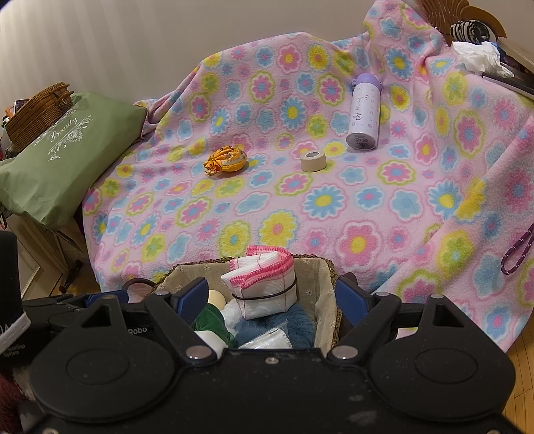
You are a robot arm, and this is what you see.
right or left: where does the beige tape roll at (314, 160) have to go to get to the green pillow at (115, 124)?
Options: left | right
left
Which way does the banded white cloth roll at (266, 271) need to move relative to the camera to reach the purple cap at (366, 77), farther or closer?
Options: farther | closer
farther
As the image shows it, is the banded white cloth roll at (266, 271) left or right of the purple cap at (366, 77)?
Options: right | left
left
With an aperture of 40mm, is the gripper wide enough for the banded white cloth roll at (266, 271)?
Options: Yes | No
No
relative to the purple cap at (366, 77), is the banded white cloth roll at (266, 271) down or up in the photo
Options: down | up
down
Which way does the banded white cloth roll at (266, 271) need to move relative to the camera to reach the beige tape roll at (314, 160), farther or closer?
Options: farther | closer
farther
